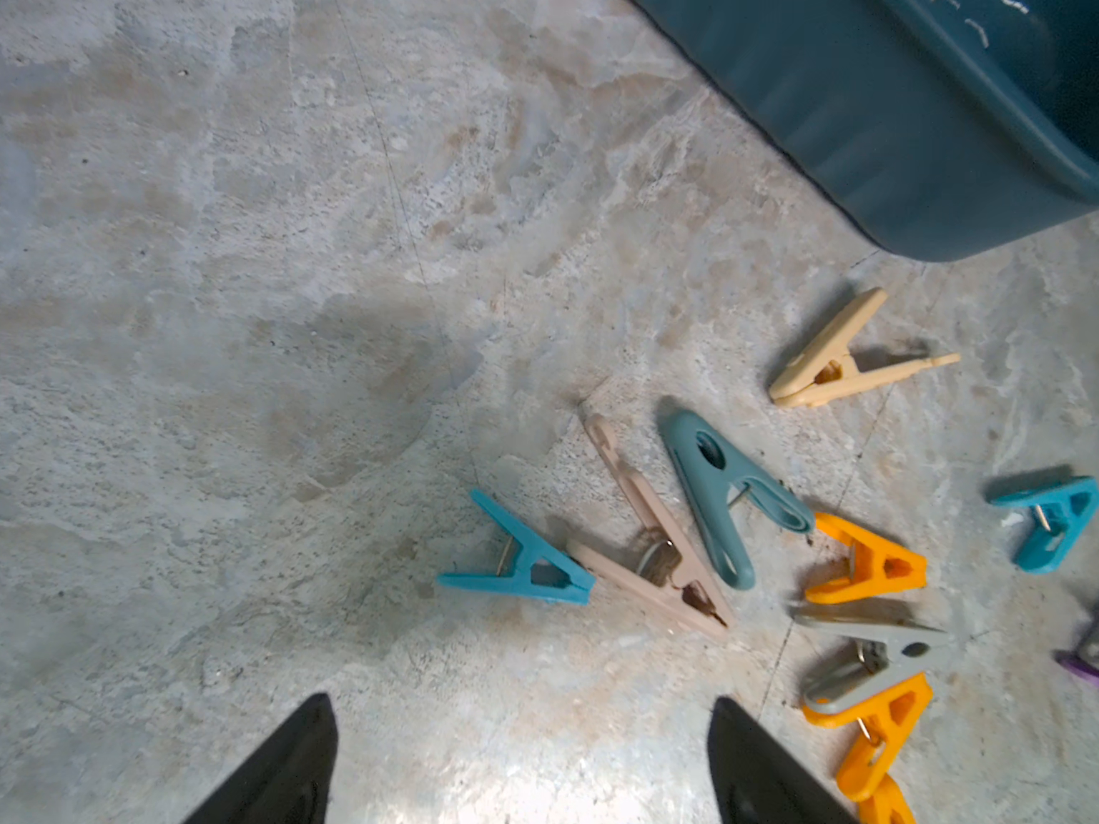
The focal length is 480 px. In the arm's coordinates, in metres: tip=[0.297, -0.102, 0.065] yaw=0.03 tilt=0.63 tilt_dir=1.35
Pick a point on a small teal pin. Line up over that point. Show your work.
Small teal pin: at (522, 567)
Where the gripper would land: (489, 633)
Error right in the image ≈ 0.009 m
Error up in the image ≈ 0.020 m
Image right, in the arm's axes = (cos(yaw), sin(yaw)) = (cos(0.03), sin(0.03)) = (1.000, 0.030)
Image up, in the arm's axes = (-sin(yaw), cos(yaw)) = (-0.030, 1.000)
Move = error right × image right + error up × image up = 0.009 × (1.000, 0.030) + 0.020 × (-0.030, 1.000) = (0.008, 0.020) m
Target = tip + move = (0.297, -0.102) + (0.008, 0.020) = (0.305, -0.082) m
Length of the move = √(0.008² + 0.020²) = 0.022 m
Already lined up (within 0.02 m)? 0.022 ≥ 0.02, so no
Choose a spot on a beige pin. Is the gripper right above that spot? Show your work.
Beige pin: at (658, 552)
Where the gripper would land: (489, 633)
Error right in the image ≈ 0.057 m
Error up in the image ≈ 0.022 m
Image right, in the arm's axes = (cos(yaw), sin(yaw)) = (cos(0.03), sin(0.03)) = (1.000, 0.030)
Image up, in the arm's axes = (-sin(yaw), cos(yaw)) = (-0.030, 1.000)
Move = error right × image right + error up × image up = 0.057 × (1.000, 0.030) + 0.022 × (-0.030, 1.000) = (0.056, 0.024) m
Target = tip + move = (0.297, -0.102) + (0.056, 0.024) = (0.353, -0.078) m
Length of the move = √(0.056² + 0.024²) = 0.061 m
Lined up (within 0.02 m)? 0.061 ≥ 0.02, so no
